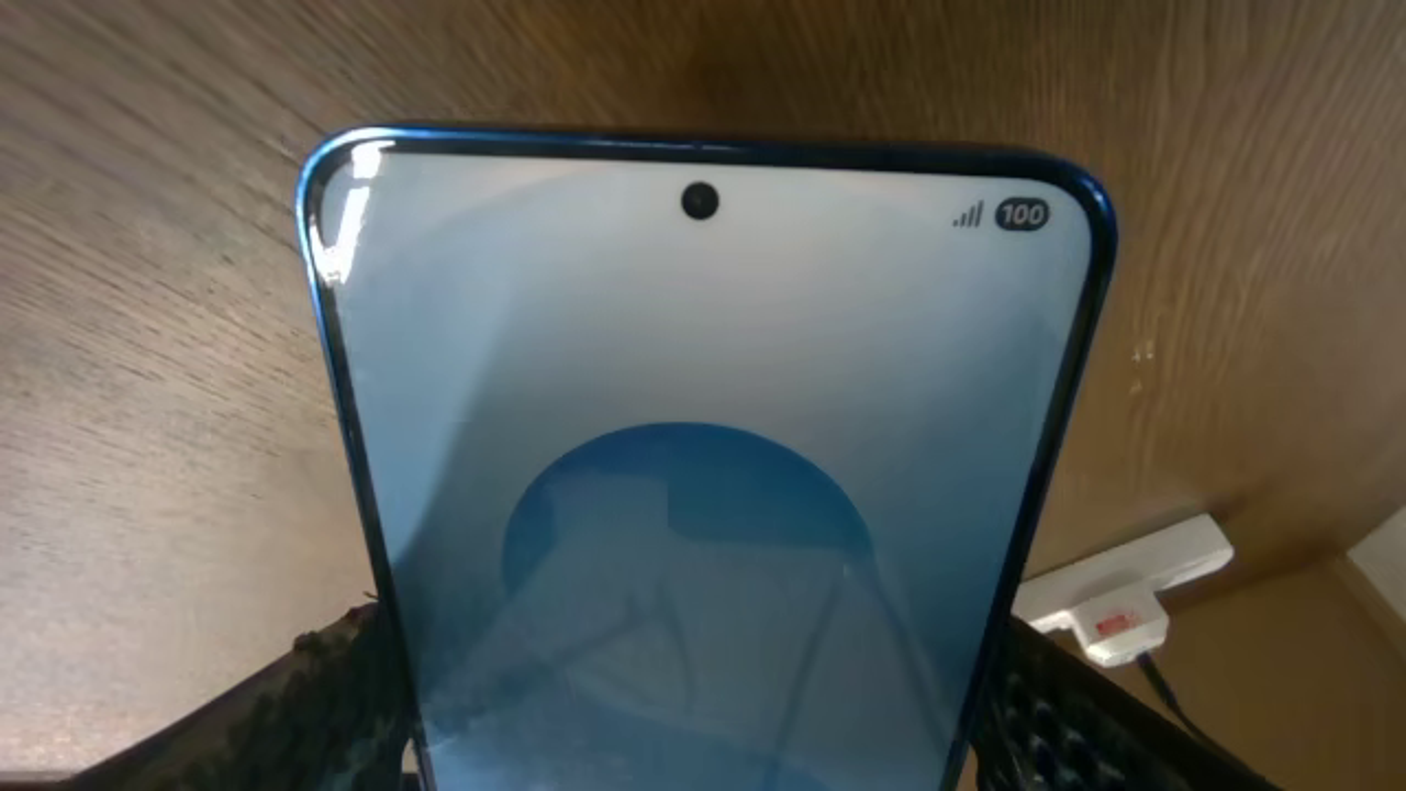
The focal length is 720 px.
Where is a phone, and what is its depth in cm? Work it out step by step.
Position in the image: (706, 352)
Edges: (349, 453), (1047, 481)
Apparent size = √((1047 − 349)² + (481 − 453)²) = 699 px
Physical size ≈ 7.8 cm
Distance from the camera = focal length × physical size / apparent size = 720 × 7.8 / 699 = 8.0 cm
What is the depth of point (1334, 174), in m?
0.185
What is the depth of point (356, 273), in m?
0.071
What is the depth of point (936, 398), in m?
0.075
